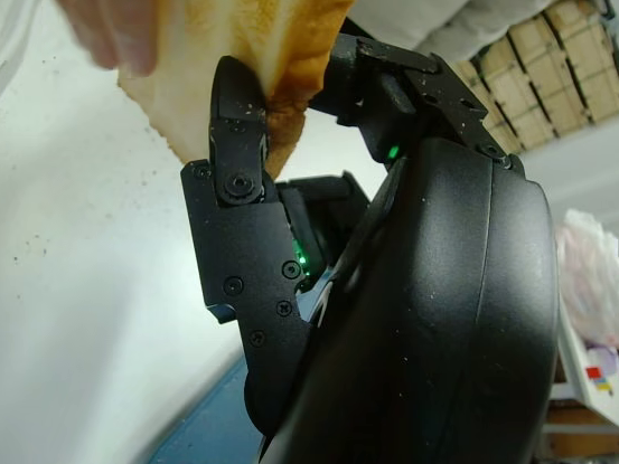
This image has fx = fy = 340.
camera range to the spot at (597, 301) (m) ... 1.31
the spot at (544, 152) distance from viewpoint (m) ... 2.75
real distance the spot at (601, 333) to the spot at (43, 403) (m) ... 1.75
distance camera to the spot at (601, 333) (m) ... 1.31
further back: the spot at (274, 330) or the spot at (540, 41) ... spot at (540, 41)
Distance (the spot at (540, 41), the spot at (544, 152)) (m) ... 0.95
